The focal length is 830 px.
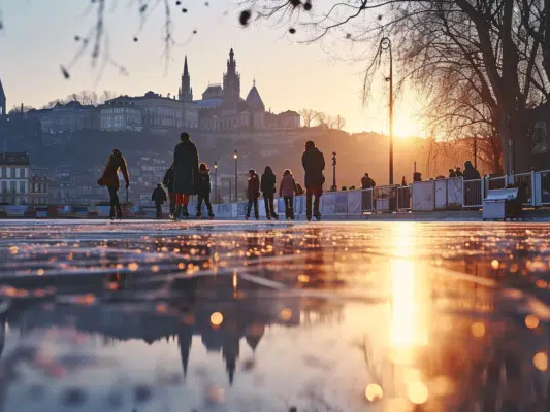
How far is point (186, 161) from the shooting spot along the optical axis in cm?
1960

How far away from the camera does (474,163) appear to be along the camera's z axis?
44931mm

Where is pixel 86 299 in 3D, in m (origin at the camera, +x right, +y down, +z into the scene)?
(-0.68, 0.33, 2.96)

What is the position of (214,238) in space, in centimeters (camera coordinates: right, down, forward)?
(-65, 35, 879)

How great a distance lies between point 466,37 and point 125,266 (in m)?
22.2

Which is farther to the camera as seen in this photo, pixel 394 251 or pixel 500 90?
pixel 500 90

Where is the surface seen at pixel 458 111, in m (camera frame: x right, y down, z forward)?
(7.06, -3.63, 31.76)

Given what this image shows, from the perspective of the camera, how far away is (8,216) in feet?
181

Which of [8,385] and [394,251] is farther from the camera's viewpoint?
[394,251]

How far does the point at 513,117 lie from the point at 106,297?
23.7 meters

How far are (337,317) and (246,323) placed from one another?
300mm

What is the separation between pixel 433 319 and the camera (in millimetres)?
2404

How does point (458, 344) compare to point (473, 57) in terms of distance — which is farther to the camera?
point (473, 57)

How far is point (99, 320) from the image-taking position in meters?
2.38

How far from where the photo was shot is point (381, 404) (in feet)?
4.55

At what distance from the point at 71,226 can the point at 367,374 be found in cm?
1435

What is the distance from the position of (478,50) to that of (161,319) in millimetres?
24554

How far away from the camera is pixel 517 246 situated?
22.4ft

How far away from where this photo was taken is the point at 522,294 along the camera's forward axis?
313cm

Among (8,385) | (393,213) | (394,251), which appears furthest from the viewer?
(393,213)

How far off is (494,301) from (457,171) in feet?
105

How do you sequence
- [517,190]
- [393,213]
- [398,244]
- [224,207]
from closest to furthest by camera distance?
1. [398,244]
2. [517,190]
3. [393,213]
4. [224,207]

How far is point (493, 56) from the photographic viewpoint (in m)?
24.3
